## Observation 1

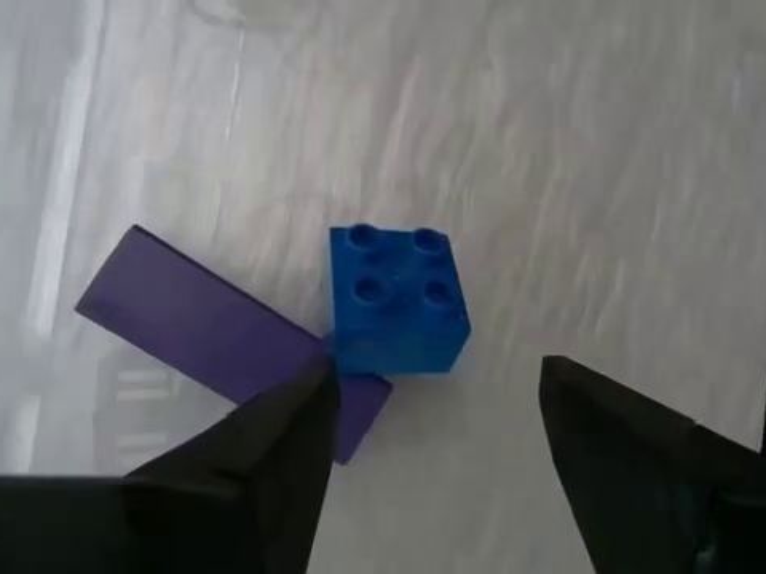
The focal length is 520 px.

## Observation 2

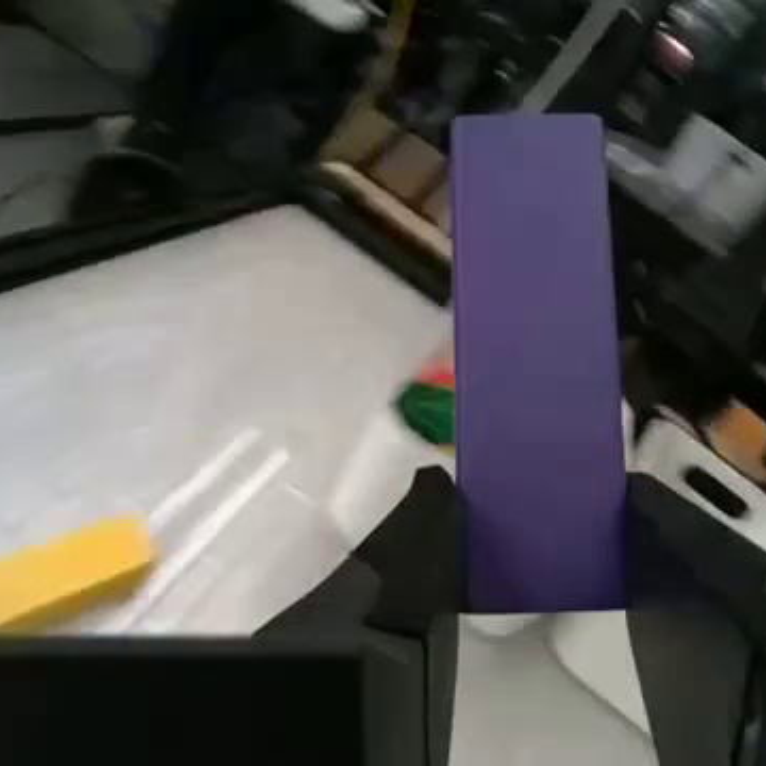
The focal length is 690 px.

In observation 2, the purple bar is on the right.
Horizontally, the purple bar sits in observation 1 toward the left.
